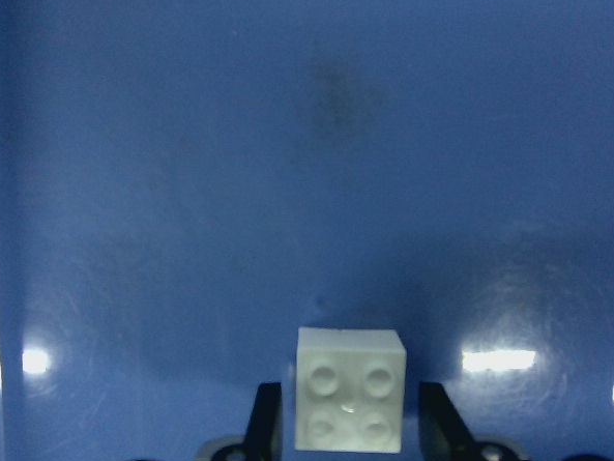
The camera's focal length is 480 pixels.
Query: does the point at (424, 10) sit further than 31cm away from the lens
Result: no
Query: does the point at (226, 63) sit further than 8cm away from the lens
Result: yes
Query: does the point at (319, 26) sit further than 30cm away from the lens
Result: no
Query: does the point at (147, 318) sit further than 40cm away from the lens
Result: no
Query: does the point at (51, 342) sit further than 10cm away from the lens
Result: yes
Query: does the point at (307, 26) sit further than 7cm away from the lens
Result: yes
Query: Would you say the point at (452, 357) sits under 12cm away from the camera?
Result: no
